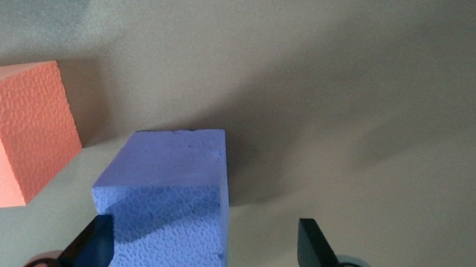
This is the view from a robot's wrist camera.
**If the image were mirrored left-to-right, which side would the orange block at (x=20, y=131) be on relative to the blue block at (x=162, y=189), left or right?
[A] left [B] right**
B

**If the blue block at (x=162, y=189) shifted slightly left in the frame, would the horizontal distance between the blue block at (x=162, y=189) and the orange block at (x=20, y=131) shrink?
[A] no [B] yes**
B

